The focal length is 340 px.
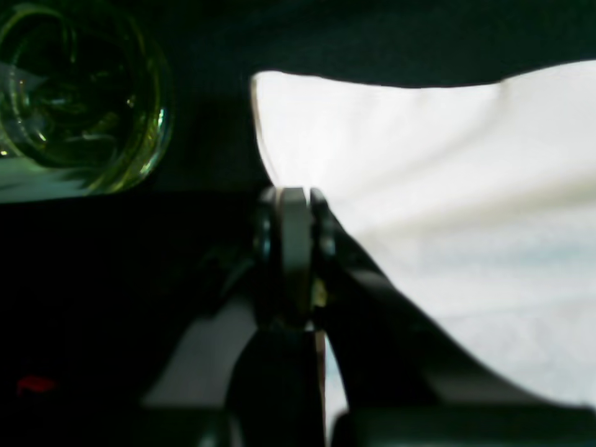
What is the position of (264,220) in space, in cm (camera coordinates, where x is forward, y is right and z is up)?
(9.6, -1.0, 0.1)

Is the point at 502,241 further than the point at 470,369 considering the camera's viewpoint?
Yes

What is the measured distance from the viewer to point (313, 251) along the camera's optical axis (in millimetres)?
94

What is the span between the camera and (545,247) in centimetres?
15.0

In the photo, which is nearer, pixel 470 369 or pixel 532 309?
pixel 470 369

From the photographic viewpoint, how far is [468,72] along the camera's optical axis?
14.7 cm

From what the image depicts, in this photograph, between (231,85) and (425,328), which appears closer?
(425,328)

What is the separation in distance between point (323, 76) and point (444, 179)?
0.238 feet

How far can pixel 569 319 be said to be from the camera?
0.526 feet

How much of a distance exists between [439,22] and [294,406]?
213mm

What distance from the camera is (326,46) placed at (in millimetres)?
157

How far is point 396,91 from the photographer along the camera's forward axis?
15.2 centimetres

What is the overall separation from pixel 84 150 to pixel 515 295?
225 mm

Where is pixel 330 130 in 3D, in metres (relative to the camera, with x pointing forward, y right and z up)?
(0.155, 0.015, 0.042)

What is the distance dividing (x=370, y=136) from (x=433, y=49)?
0.045 meters

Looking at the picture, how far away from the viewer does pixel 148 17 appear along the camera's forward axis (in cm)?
17.2

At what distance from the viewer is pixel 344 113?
6.08 inches

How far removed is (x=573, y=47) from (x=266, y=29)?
131mm

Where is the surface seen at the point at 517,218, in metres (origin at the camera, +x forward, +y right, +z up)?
(0.152, 0.097, 0.002)

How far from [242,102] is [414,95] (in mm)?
82

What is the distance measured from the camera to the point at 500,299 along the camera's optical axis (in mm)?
161
